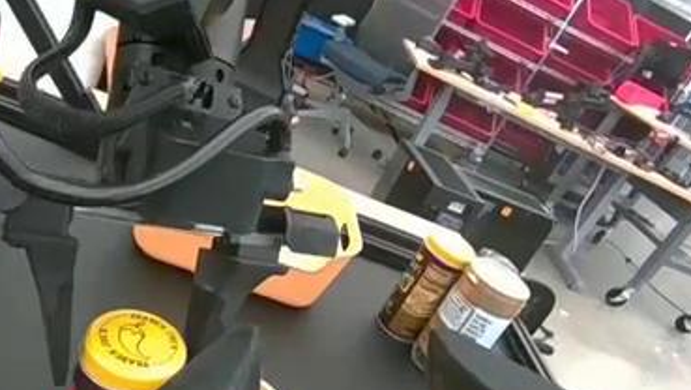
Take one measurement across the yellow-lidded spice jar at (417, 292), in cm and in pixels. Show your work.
Real size ≈ 11.7 cm
Endpoints: (389, 334), (458, 234)
Size in the image = √((458 - 389)² + (334 - 234)²) = 121 px
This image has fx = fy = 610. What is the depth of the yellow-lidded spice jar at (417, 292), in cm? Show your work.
Depth = focal length × real size / size in the image = 610 × 11.7 / 121 = 59.0 cm
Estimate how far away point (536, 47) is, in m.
4.260
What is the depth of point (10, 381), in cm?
37.0
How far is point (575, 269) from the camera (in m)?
3.630
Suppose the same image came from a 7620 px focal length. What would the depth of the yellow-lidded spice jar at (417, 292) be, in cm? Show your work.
Depth = focal length × real size / size in the image = 7620 × 11.7 / 121 = 736.8 cm
